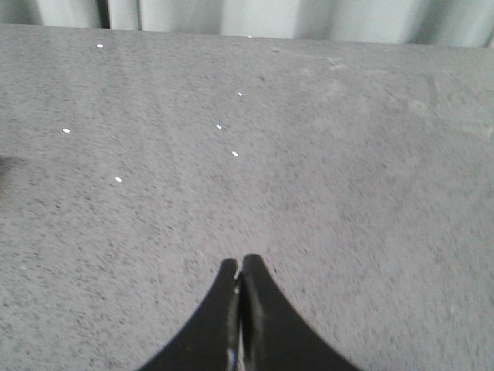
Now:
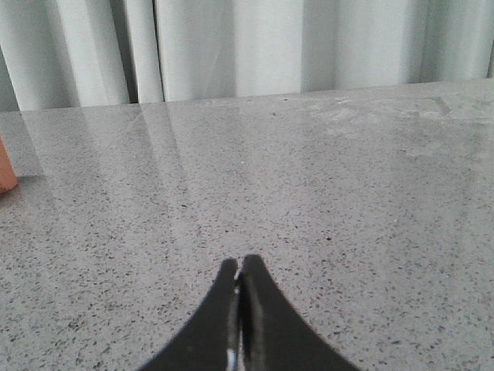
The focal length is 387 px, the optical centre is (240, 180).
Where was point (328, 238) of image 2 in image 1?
[303, 292]
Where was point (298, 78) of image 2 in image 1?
[292, 23]
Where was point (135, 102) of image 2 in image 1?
[107, 27]
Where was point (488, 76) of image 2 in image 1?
[486, 45]
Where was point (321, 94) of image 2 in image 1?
[313, 46]
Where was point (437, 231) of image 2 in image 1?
[396, 293]
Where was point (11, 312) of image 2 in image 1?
[20, 365]
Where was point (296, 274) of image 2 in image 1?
hidden
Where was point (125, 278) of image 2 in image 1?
[120, 330]
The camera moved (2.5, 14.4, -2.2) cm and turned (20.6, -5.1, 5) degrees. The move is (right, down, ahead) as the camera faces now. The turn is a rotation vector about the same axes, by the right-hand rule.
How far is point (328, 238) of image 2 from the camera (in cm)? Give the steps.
Match in image 1: (303, 292)
Lens distortion: small
With the camera's turn undone = (303, 292) rotated by (-20.6, 5.1, -5) degrees = (374, 464)
Shift in y = 464 - 238 = 226 px
Pixels from centre = 464 - 180 = 284 px
Depth = (focal length · move down - pixels from centre · move ahead) / shift = (387 · 14.4 - 284 · (-2.2)) / 226 = (5572.8 - (-624.8)) / 226 = 6197.6 / 226 = 27.4 cm
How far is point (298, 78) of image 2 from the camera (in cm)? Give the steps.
Match in image 1: (292, 23)
Lens distortion: small
With the camera's turn undone = (292, 23) rotated by (-20.6, 5.1, -5) degrees = (315, 164)
Shift in y = 164 - 78 = 86 px
Pixels from centre = 164 - 180 = -16 px
Depth = (focal length · move down - pixels from centre · move ahead) / shift = (387 · 14.4 - (-16) · (-2.2)) / 86 = (5572.8 - 35.2) / 86 = 5537.6 / 86 = 64.4 cm
